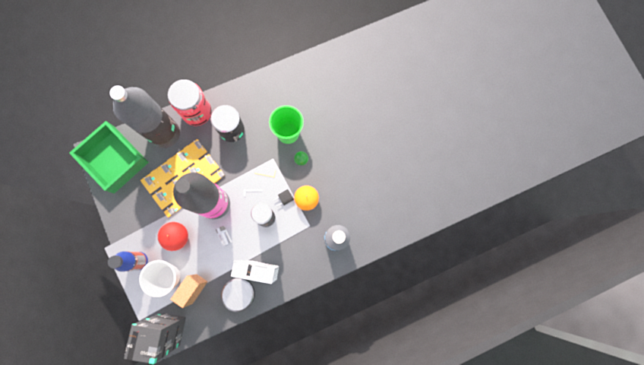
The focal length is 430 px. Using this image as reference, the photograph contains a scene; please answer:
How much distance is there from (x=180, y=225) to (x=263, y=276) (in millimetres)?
294

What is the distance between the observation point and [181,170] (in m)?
1.203

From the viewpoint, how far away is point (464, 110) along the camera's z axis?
1273mm

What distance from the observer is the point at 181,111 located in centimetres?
111.8

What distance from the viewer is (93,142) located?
3.910 feet

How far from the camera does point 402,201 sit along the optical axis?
1.221m

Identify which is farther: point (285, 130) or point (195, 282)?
point (285, 130)

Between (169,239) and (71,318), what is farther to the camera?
(71,318)

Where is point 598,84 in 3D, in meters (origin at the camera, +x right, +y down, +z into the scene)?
(0.834, -0.295, 1.301)

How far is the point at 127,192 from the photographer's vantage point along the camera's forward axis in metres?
1.200

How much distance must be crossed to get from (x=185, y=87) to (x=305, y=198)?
424 mm

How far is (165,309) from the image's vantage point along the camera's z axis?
45.30 inches

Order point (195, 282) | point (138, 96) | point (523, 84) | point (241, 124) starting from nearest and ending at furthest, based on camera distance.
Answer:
point (138, 96)
point (195, 282)
point (241, 124)
point (523, 84)

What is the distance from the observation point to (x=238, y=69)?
2176mm

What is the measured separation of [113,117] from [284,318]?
4.196 feet

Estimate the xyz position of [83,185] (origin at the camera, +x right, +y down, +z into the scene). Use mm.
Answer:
(-1135, 13, 2053)

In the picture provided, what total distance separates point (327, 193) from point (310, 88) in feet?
1.034
